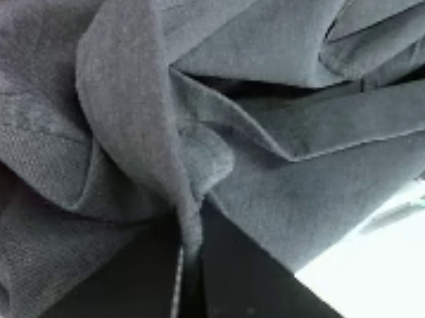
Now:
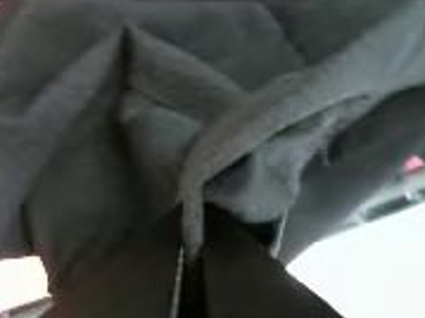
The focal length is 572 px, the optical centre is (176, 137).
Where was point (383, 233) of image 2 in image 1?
[381, 251]
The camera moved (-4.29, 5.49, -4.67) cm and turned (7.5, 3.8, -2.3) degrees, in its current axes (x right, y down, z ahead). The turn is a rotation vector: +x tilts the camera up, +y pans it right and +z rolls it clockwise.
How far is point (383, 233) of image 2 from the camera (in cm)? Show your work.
Same point in image 1: (381, 251)
Lens distortion: small
Corrected for the turn = (381, 251) rotated by (-7.5, -3.8, 2.3) degrees = (339, 336)
Shift in y = 336 - 233 = 103 px
Pixels from centre = 336 - 137 = 199 px
Depth = (focal length · move down - pixels from centre · move ahead) / shift = (572 · 5.49 - 199 · (-4.67)) / 103 = (3140.28 - (-929.33)) / 103 = 4069.61 / 103 = 39.5 cm
